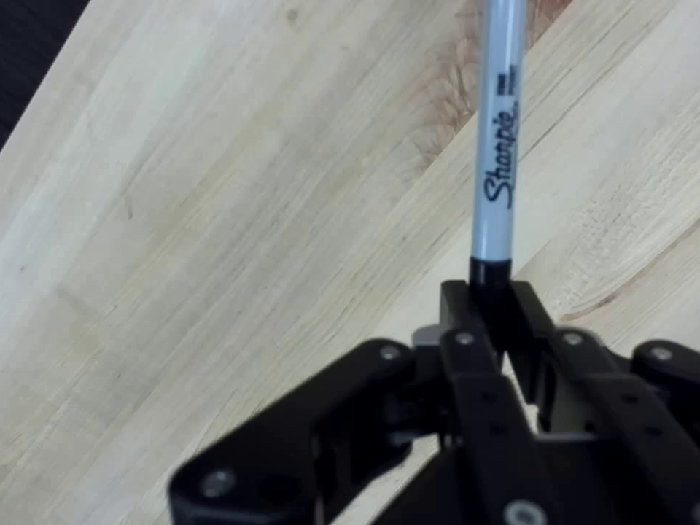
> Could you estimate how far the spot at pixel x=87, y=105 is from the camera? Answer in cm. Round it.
32
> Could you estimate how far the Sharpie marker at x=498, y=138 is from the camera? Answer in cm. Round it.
15
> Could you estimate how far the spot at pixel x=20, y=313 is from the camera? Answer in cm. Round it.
36
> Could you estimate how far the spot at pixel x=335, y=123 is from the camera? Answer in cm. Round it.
31
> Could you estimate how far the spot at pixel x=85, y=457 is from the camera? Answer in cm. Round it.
40
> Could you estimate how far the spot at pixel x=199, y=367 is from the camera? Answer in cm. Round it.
37
